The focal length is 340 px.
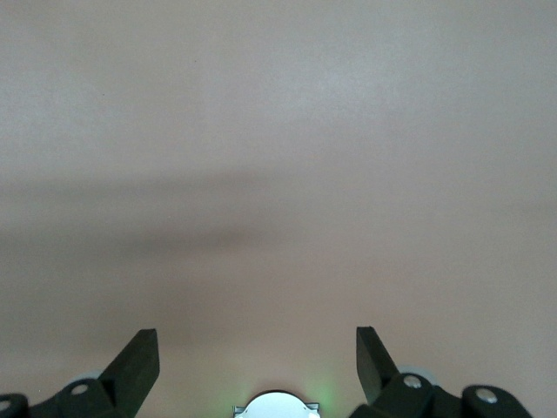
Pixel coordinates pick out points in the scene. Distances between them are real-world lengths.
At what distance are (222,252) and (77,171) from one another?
29.5 cm

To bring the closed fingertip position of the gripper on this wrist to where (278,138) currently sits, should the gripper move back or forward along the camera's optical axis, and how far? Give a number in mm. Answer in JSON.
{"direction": "forward", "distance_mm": 420}

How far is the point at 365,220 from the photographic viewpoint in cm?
62.1

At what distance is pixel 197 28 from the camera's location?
0.542 metres

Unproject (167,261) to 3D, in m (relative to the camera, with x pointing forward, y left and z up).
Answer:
(0.638, 0.215, -0.097)

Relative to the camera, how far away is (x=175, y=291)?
0.653 meters

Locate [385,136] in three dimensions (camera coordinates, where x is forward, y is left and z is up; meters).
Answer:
(0.584, -0.182, 0.129)

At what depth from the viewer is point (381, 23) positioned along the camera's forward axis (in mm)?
541

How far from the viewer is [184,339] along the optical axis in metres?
0.678

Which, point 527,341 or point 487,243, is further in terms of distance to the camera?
point 527,341

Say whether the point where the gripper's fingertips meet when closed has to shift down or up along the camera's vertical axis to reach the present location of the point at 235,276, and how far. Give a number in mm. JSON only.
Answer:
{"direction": "down", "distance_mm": 67}

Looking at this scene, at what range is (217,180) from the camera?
23.68 inches

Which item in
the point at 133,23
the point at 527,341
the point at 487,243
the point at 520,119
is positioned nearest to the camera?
the point at 133,23

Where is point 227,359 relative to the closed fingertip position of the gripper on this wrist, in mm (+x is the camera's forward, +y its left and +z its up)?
(526, 98, -246)

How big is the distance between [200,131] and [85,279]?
36.8 cm

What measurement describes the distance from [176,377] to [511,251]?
0.715 metres

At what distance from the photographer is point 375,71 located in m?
0.559

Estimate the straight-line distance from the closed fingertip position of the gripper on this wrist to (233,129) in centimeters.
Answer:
46.7

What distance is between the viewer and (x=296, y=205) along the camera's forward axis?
0.613 metres

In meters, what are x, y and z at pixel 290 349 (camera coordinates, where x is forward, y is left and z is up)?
(0.686, -0.020, -0.284)

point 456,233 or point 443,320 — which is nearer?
point 456,233

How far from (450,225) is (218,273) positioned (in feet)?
1.456

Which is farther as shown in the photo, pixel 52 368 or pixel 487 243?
pixel 52 368

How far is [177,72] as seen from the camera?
558 millimetres

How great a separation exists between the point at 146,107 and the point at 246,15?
0.225 metres

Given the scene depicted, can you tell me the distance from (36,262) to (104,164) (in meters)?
0.241

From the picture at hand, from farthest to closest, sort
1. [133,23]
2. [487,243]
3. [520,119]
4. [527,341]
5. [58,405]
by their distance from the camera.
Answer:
[527,341] > [487,243] > [520,119] > [133,23] > [58,405]
